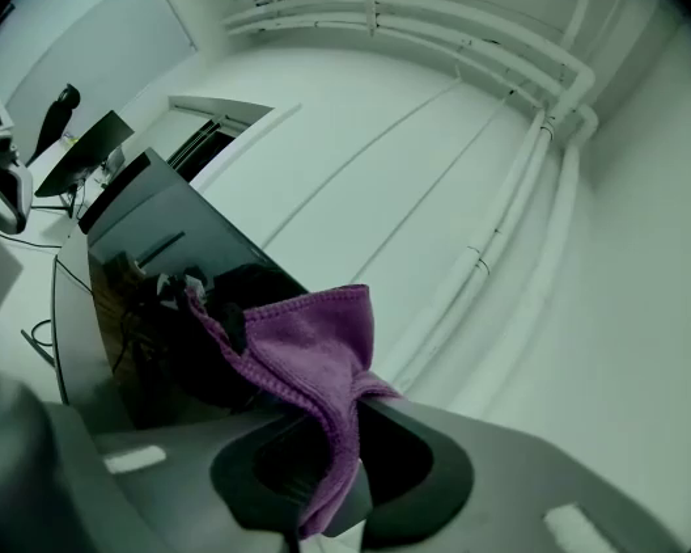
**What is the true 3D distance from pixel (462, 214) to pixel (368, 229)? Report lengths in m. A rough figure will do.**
about 0.32 m

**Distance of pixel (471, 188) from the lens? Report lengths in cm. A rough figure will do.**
about 63 cm

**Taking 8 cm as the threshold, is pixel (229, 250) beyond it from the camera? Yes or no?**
yes

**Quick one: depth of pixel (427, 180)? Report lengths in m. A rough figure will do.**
about 0.65 m

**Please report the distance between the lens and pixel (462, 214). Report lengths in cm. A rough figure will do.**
about 60 cm

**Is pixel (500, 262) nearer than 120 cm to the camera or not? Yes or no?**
yes

